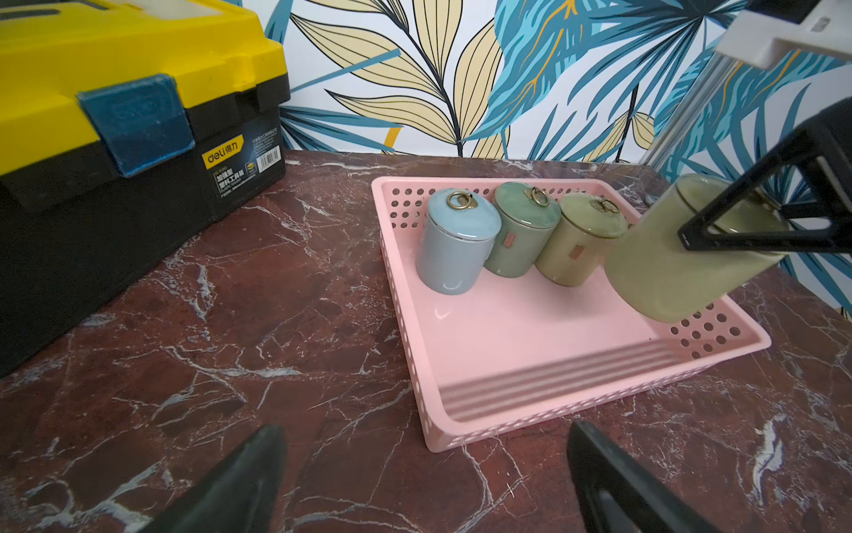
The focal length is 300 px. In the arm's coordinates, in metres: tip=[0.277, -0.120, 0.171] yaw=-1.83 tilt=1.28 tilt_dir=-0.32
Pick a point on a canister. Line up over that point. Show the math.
Canister: at (681, 258)
Spot straight below the gripper: (375, 520)
Offset right in the image ≈ 0.190 m
Offset up in the image ≈ 0.124 m
Image right, in the arm's axes = (cos(yaw), sin(yaw)) = (cos(-1.83), sin(-1.83)) = (-0.256, -0.967)
Image up, in the arm's axes = (-sin(yaw), cos(yaw)) = (0.967, -0.256)
Move = offset right × image right + offset up × image up = 0.190 × (-0.256, -0.967) + 0.124 × (0.967, -0.256) = (0.071, -0.215) m
New position = tip + move = (0.277, -0.120) + (0.071, -0.215) = (0.348, -0.335) m
Distance to move = √(0.071² + (-0.215)²) = 0.226 m
Lined up to begin with (within 0.02 m)? 0.226 ≥ 0.02, so no
